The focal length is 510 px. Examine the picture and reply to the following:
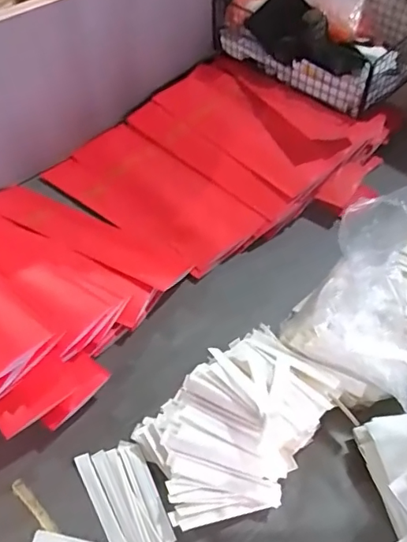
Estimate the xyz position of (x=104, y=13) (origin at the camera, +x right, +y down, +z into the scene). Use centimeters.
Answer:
(-12.1, -30.9, 63.9)

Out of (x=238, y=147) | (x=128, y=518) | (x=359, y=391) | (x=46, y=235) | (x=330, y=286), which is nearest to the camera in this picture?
(x=128, y=518)

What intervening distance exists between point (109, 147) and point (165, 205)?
0.150 metres

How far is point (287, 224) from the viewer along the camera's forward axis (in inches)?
25.88

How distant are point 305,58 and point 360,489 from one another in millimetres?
548

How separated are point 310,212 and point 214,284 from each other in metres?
0.180

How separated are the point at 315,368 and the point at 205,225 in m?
0.241

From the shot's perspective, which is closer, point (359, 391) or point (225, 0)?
point (359, 391)

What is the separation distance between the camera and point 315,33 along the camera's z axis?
2.305 feet

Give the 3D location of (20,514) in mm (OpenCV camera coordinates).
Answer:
(-156, 207, 408)

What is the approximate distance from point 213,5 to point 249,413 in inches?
24.21

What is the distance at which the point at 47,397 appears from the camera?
1.422ft

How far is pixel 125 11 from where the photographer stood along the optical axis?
66.5 cm

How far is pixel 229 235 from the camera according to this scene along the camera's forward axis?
61.1 cm

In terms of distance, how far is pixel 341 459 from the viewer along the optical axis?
0.459 meters

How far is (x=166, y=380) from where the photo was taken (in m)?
0.497

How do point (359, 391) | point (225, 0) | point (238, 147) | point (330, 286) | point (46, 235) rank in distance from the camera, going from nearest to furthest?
1. point (359, 391)
2. point (330, 286)
3. point (46, 235)
4. point (238, 147)
5. point (225, 0)

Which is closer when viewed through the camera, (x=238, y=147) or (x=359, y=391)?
(x=359, y=391)

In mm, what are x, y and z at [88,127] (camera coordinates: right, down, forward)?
(-159, -195, 710)

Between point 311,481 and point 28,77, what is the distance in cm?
51.5

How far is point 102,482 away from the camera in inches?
16.85

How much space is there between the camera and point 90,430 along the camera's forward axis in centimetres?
46.0

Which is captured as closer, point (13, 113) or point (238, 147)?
point (13, 113)
